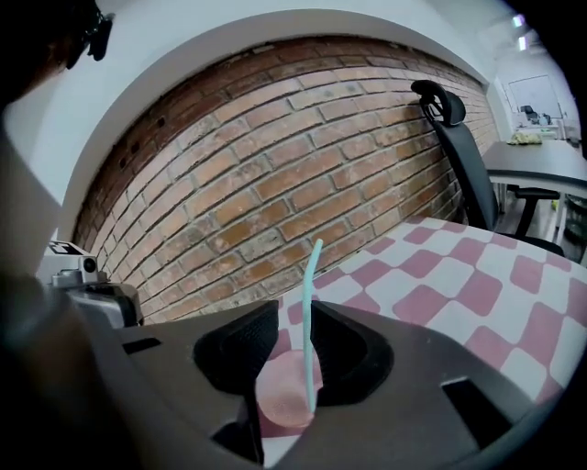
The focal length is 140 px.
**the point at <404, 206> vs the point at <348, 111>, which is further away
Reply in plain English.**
It would be the point at <404, 206>.

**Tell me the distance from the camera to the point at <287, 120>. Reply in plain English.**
Depth: 11.5 in.

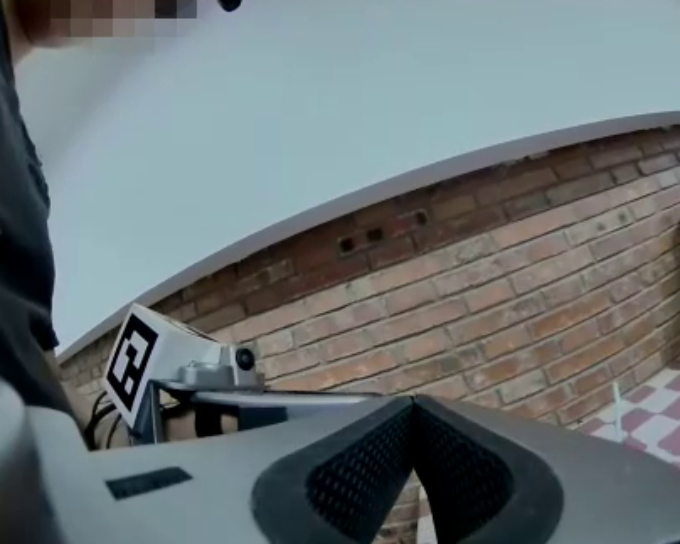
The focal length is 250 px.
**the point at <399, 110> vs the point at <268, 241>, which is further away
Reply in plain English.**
It would be the point at <268, 241>.

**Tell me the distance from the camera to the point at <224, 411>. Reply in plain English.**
Depth: 5.3 in.

